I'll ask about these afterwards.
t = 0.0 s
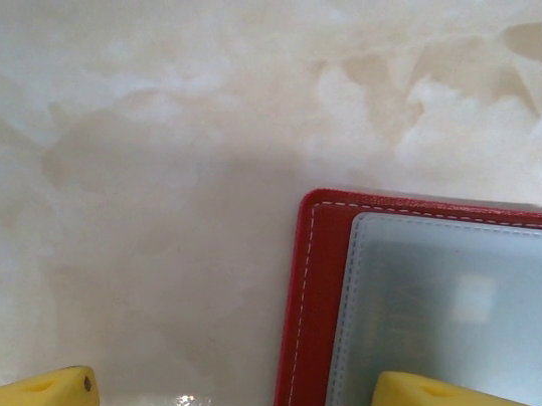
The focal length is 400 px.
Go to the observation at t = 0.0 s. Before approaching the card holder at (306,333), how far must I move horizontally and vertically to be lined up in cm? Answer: 1.7 to the right, then 1.0 up
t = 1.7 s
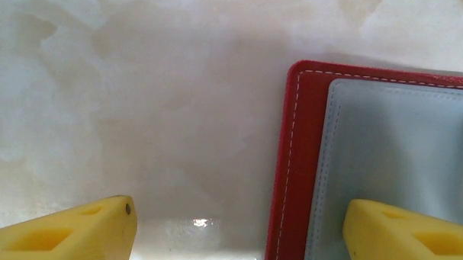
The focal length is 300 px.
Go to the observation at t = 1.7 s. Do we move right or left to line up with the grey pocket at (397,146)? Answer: right
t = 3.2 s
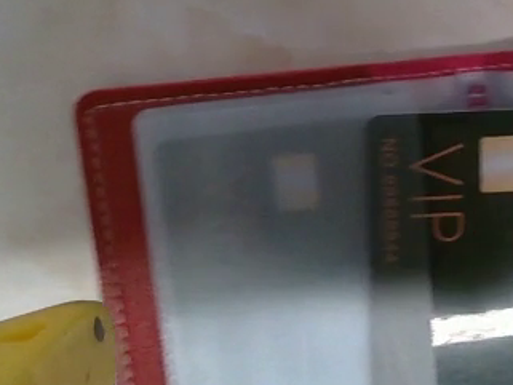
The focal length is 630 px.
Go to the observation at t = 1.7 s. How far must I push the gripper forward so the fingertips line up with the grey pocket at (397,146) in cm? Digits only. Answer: 0.8
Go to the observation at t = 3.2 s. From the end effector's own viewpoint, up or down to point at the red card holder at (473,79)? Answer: up
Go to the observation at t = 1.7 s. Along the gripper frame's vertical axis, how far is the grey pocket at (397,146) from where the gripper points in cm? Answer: 1.9 up
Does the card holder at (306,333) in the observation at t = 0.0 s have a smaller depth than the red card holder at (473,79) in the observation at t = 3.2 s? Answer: Yep
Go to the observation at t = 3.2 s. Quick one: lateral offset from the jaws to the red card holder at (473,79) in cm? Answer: 2.8 to the right
